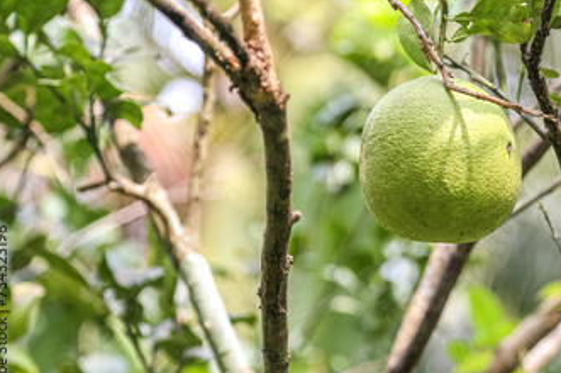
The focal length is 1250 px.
measured depth of point column 443, row 192 (centimetres): 98.6
more remote of point column 431, row 165 and point column 172, row 234: point column 172, row 234
depth to the green pomelo fruit (centimetres): 98.9
depth reading for point column 263, row 90 (centimetres): 89.2
